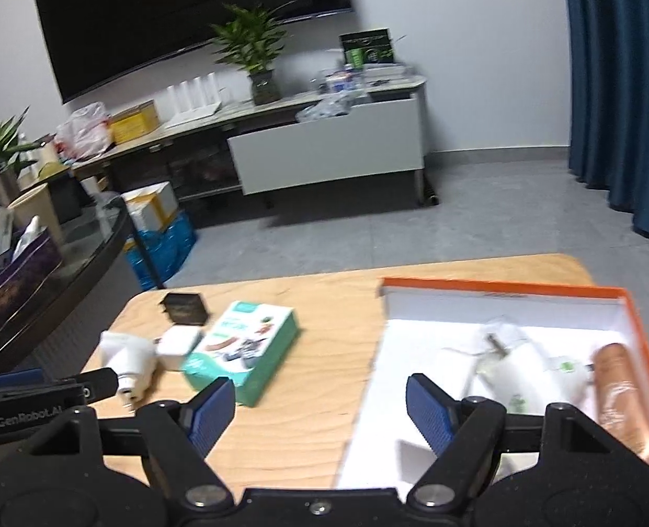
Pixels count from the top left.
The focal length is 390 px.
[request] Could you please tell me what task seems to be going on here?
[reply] Possibly sorting items into a box
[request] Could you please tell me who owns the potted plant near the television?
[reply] Sorry, the photo can't show that
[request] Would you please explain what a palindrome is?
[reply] A palindrome is a word or phrase that reads the same forwards and backwards, such as "level".
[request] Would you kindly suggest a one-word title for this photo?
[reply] Workbench
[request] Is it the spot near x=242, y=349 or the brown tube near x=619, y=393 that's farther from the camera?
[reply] The spot near x=242, y=349
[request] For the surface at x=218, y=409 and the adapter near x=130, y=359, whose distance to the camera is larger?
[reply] The adapter near x=130, y=359
